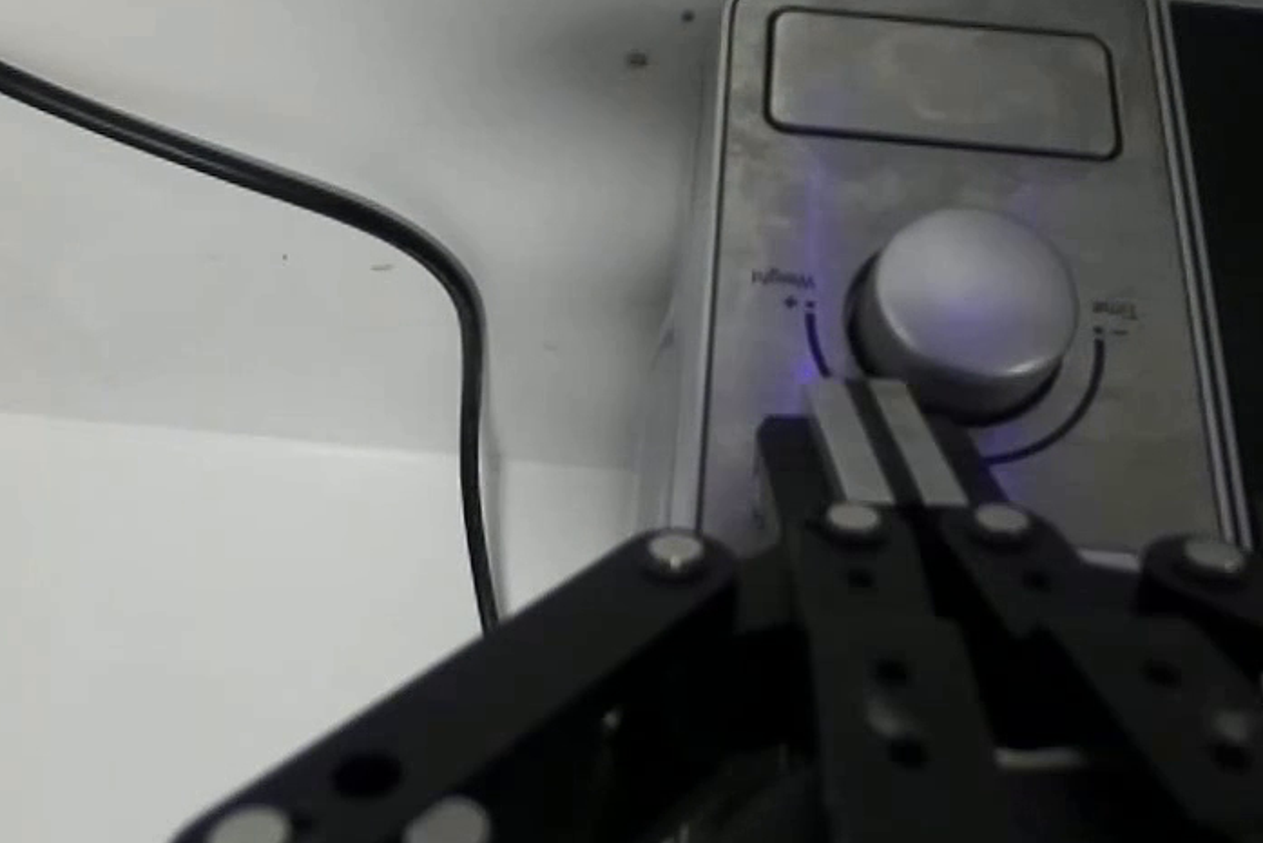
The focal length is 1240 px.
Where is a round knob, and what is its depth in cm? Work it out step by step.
Pixel: (964, 318)
Edge pixels: (878, 254), (1057, 368)
Size in pixels = √((1057 - 878)² + (368 - 254)²) = 212 px
Real size ≈ 3.0 cm
Distance = focal length × real size / size in pixels = 1240 × 3.0 / 212 = 17.5 cm
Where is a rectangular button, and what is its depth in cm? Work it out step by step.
Pixel: (964, 87)
Edge pixels: (771, 68), (1114, 100)
Size in pixels = √((1114 - 771)² + (100 - 68)²) = 344 px
Real size ≈ 5.9 cm
Distance = focal length × real size / size in pixels = 1240 × 5.9 / 344 = 21.3 cm
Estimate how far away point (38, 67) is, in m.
0.297
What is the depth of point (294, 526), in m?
0.490
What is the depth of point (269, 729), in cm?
45.7
